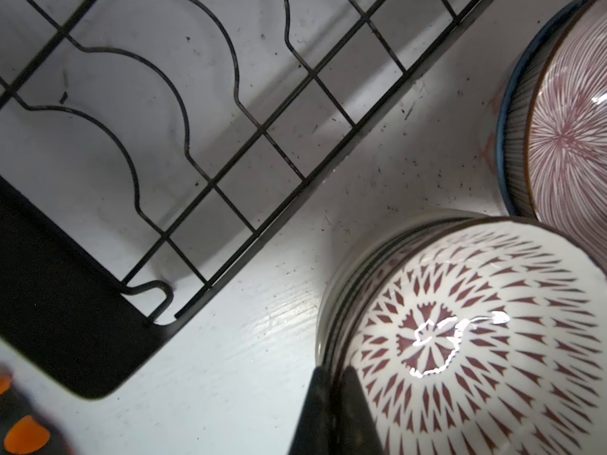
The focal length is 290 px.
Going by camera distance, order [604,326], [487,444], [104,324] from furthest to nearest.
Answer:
[104,324]
[487,444]
[604,326]

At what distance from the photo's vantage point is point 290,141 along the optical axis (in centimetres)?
15.9

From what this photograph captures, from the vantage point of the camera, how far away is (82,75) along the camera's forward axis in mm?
153

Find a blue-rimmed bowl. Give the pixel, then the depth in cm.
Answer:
[504,119], 10.9 cm

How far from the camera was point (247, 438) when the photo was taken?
0.675 feet

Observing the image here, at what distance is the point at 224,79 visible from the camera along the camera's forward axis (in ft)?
0.494

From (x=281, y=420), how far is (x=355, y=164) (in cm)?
16.7

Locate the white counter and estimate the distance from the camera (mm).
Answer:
(243, 372), 196 mm

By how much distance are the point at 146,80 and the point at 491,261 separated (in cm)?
18.1

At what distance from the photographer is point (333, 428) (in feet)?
0.255

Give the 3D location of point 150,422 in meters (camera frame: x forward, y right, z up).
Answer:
(0.203, -0.097, -0.117)

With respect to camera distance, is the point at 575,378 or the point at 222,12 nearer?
the point at 575,378

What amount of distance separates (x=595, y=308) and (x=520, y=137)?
0.065 metres

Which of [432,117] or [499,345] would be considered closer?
[499,345]

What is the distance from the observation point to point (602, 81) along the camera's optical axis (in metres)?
0.128

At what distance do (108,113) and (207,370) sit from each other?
0.150 meters

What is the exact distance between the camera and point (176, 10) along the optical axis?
14.5cm

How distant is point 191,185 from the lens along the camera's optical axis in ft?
0.541

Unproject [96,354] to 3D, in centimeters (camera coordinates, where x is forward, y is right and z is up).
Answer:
(12.8, -8.2, -4.8)
